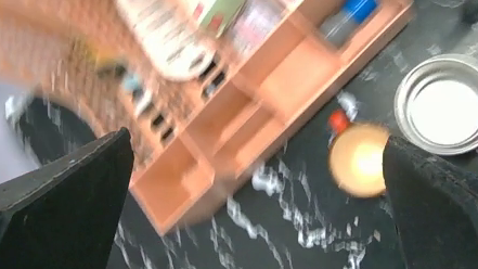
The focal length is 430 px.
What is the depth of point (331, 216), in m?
0.44
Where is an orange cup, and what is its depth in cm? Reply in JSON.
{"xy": [360, 157], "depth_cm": 39.0}
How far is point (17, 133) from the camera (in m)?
0.66
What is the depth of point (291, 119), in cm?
42.9
